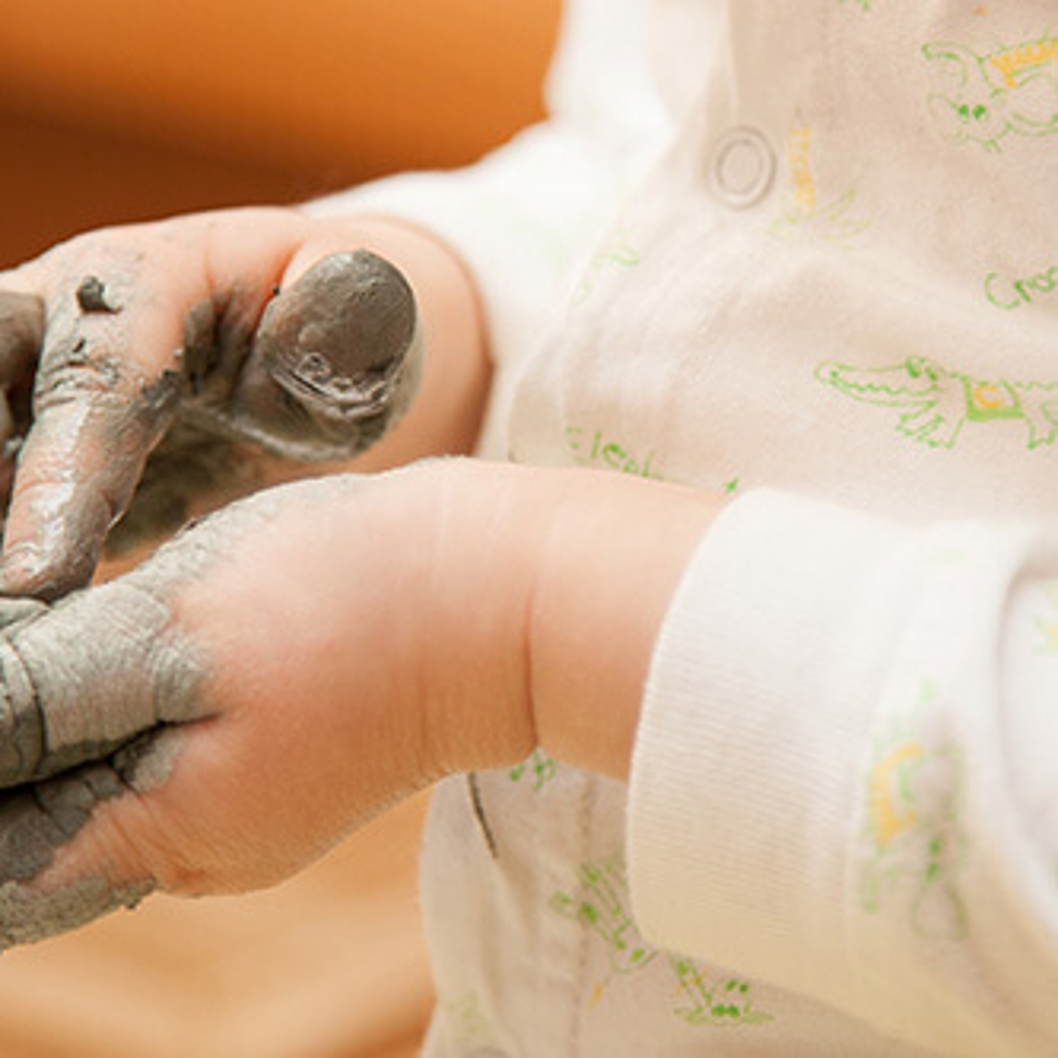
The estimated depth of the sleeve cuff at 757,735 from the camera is 402 mm.
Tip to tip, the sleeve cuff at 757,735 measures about 60 mm.
